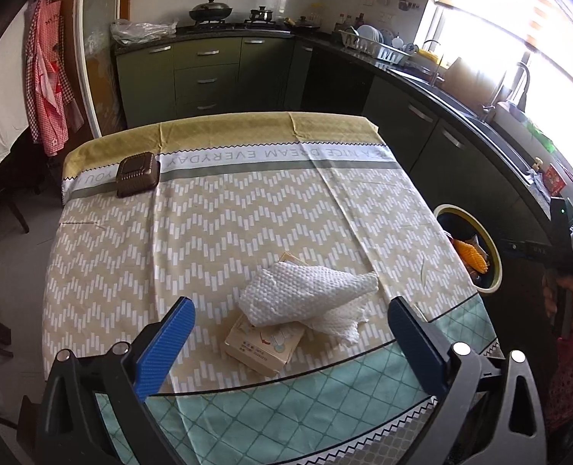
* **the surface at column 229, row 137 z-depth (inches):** 15
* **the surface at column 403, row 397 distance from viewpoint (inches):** 7
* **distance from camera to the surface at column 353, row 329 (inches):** 8
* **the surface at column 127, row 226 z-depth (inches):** 10
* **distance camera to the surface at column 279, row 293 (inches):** 8
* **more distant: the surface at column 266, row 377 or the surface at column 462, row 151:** surface at column 462, row 151
